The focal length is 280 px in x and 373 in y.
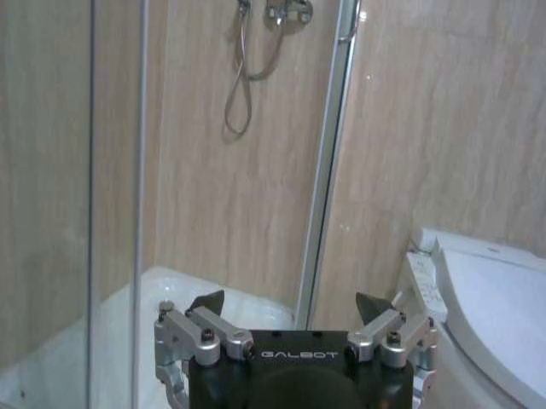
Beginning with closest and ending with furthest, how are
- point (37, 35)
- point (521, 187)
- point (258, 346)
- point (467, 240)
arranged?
point (258, 346), point (37, 35), point (467, 240), point (521, 187)

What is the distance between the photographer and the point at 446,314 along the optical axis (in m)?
0.825

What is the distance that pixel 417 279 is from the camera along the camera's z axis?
0.947 metres

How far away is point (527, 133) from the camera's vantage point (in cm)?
116.2

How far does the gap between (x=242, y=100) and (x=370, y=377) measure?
4.213 feet

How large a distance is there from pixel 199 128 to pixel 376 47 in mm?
864

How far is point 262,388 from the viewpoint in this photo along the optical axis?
127 mm

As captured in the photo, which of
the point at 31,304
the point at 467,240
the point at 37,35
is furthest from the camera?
the point at 467,240

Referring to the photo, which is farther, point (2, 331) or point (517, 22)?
point (517, 22)

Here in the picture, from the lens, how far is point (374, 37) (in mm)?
1209

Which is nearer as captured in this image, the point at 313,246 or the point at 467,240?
the point at 313,246

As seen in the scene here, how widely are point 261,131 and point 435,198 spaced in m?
0.821

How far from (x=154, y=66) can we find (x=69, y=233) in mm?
618

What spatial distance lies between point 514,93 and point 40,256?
1.795 m

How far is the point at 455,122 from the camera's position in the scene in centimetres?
119.8

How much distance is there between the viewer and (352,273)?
1335mm

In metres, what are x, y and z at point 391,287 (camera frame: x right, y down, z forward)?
(0.530, 0.289, 1.308)

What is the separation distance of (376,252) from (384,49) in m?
0.680

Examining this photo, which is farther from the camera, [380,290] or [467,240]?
[380,290]

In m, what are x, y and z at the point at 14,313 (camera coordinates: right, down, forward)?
(-0.758, 0.232, 0.792)

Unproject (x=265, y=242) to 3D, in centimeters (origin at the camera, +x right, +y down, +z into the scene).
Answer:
(-6.2, 13.6, 138.1)

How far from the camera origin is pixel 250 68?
51.18 inches

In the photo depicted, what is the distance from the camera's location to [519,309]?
80.5cm
